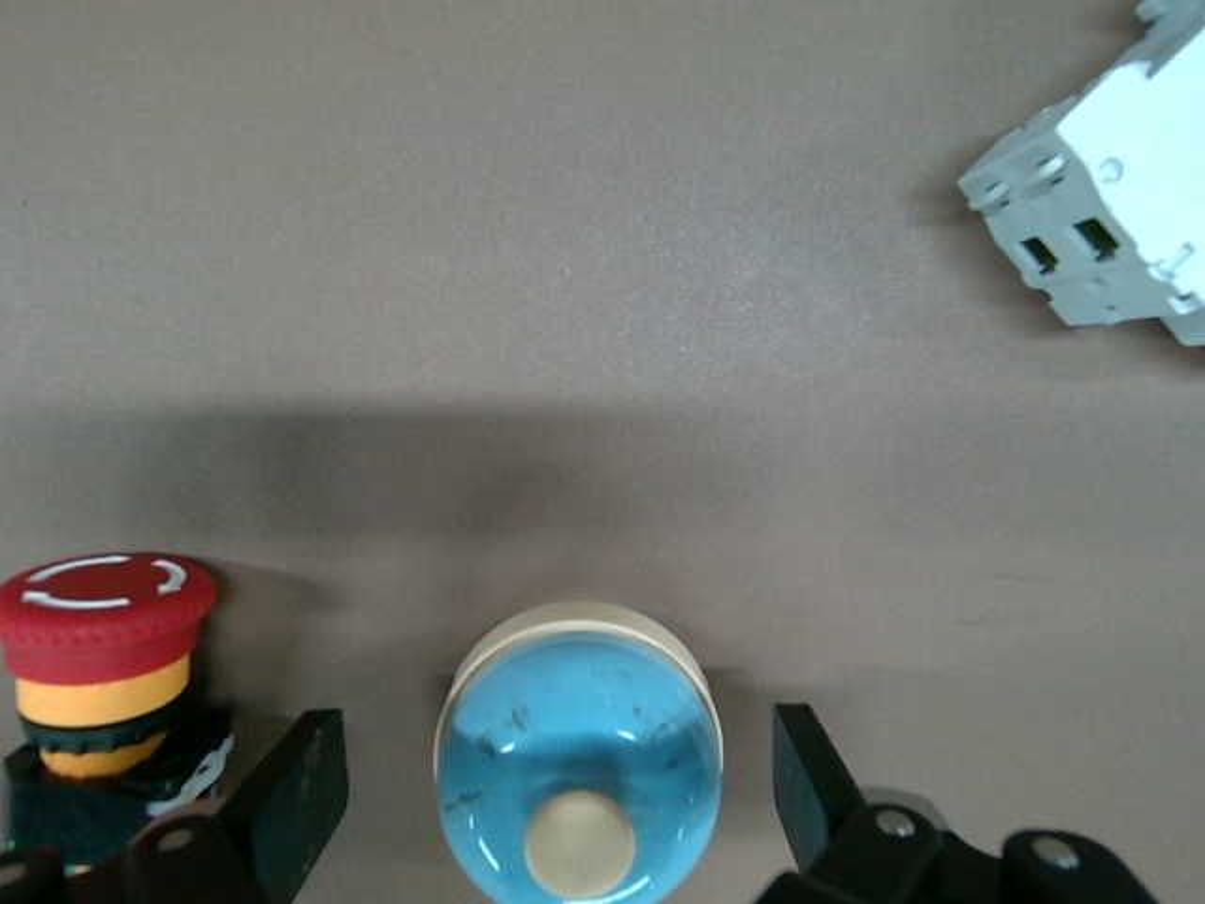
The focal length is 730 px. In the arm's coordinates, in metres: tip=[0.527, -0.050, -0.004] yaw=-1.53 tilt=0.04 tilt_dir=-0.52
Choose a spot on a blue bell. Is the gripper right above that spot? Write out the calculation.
Blue bell: at (578, 769)
Going straight down, the gripper lands at: (558, 720)
Gap right in the picture ~ 0.004 m
Gap up in the picture ~ 0.005 m (as if seen from straight overhead; perspective puts the point's pixel below the landing spot)
Picture right, in the arm's axes = (cos(yaw), sin(yaw)) = (cos(-1.53), sin(-1.53)) = (0.041, -0.999)
Picture up, in the arm's axes = (-sin(yaw), cos(yaw)) = (0.999, 0.041)
Move = gap right * picture right + gap up * picture up = 0.004 * (0.041, -0.999) + 0.005 * (0.999, 0.041) = (0.005, -0.004) m
Target = tip + move = (0.527, -0.050) + (0.005, -0.004) = (0.532, -0.054) m
Distance to move = sqrt(0.005**2 + (-0.004)**2) = 0.006 m
Lined up (within 0.02 m)? 0.006 < 0.02, so yes
